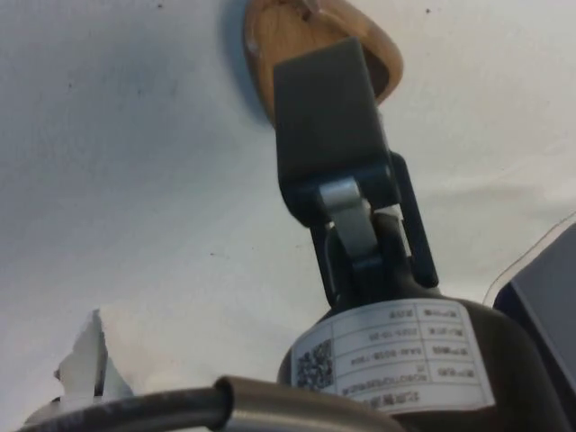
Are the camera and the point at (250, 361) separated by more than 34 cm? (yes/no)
yes

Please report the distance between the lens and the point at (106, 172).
32.7 cm

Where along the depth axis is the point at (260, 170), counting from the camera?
35.9 cm

